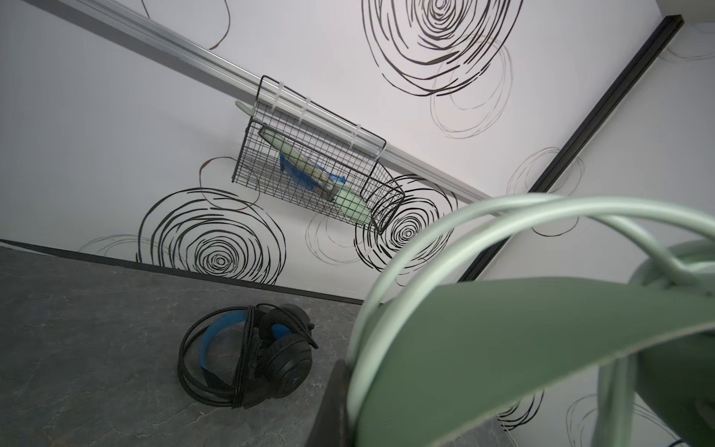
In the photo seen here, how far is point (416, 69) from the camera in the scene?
1.661 ft

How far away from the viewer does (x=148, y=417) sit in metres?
0.353

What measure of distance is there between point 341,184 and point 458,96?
353 mm

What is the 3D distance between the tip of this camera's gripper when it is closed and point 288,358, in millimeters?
369

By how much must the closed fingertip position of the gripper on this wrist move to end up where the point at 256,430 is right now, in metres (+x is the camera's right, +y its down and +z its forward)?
(-0.156, 0.251, 0.302)

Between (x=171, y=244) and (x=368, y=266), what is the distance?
502 mm

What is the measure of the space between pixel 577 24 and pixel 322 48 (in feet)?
1.830

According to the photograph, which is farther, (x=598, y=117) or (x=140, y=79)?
(x=598, y=117)

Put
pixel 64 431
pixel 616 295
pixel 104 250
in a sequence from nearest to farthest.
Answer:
pixel 616 295
pixel 64 431
pixel 104 250

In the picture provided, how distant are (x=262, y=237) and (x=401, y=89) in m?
0.452

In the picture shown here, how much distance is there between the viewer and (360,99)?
0.509 meters

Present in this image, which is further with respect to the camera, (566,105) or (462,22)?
(566,105)

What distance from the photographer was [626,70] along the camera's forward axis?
628mm

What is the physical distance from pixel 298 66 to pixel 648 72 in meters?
0.840

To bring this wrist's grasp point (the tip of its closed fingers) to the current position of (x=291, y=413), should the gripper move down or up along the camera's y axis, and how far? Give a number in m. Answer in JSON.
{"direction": "down", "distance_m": 0.256}

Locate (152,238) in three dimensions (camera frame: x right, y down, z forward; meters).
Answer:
(-0.446, 0.022, 0.549)

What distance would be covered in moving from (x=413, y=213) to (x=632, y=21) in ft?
2.077

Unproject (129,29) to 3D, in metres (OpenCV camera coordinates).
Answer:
(-0.318, -0.260, 0.352)

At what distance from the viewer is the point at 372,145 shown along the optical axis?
53.0 cm

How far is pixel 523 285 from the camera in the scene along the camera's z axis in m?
0.075

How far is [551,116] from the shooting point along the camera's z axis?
645mm

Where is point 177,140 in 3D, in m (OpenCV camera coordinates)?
(-0.340, -0.155, 0.478)

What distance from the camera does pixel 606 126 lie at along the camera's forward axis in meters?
0.656

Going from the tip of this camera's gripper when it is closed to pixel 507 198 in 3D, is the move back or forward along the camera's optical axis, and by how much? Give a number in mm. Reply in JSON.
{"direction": "back", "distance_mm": 17}

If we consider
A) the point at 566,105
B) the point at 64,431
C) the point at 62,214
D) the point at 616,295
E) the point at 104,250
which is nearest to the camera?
the point at 616,295

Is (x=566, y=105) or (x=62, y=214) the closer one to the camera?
(x=62, y=214)

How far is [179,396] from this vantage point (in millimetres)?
386
